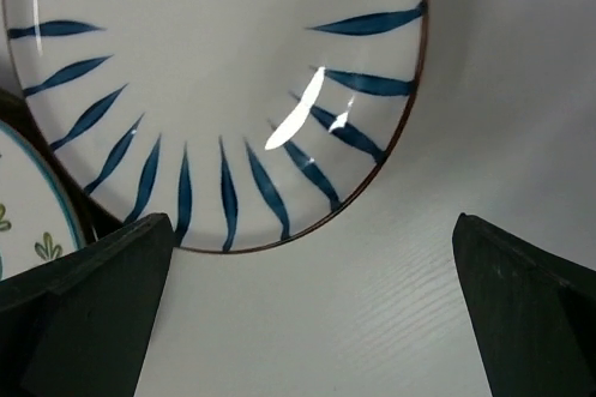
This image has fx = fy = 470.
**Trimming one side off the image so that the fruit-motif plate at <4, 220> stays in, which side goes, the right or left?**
right

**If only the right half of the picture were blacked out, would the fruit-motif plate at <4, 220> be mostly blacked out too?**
no

